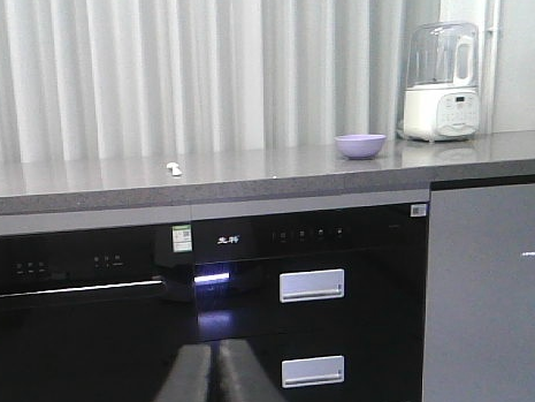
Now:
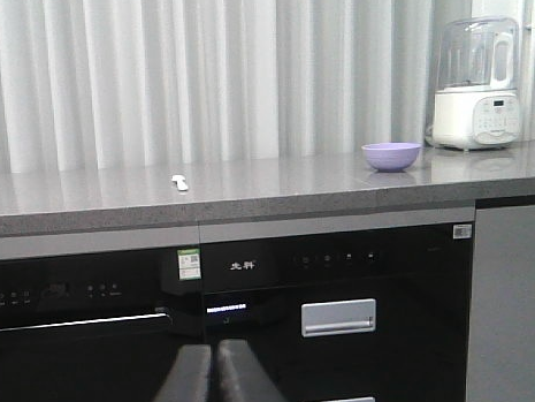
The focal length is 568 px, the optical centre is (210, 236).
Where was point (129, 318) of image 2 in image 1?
[129, 284]
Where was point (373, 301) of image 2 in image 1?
[342, 271]
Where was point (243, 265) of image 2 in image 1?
[228, 239]
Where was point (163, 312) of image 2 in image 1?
[160, 280]
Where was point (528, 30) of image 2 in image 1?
[490, 33]
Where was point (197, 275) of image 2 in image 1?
[188, 248]
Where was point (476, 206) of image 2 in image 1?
[431, 188]
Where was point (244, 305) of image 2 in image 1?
[227, 275]
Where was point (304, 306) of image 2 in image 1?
[282, 276]
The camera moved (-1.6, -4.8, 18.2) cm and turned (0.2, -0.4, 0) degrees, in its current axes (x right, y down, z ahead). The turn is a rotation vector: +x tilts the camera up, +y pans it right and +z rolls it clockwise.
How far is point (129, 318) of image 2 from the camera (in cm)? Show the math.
In image 1: (129, 284)
Lens distortion: small
Corrected for the turn = (129, 284) rotated by (-0.2, 0.4, 0) degrees = (133, 286)
Shift in y = 286 - 318 = -32 px
Pixels from centre = 286 - 236 = 50 px
Depth = (focal length · move down - pixels from centre · move ahead) / shift = (568 · (-4.8) - 50 · 18.2) / (-32) = (-2726.4 - 910) / (-32) = -3636.4 / (-32) = 113.6 cm
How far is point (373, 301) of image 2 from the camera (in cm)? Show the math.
In image 1: (342, 271)
Lens distortion: small
Corrected for the turn = (342, 271) rotated by (-0.2, 0.4, 0) degrees = (346, 273)
Shift in y = 273 - 301 = -28 px
Pixels from centre = 273 - 236 = 37 px
Depth = (focal length · move down - pixels from centre · move ahead) / shift = (568 · (-4.8) - 37 · 18.2) / (-28) = (-2726.4 - 673.4) / (-28) = -3399.8 / (-28) = 121.4 cm
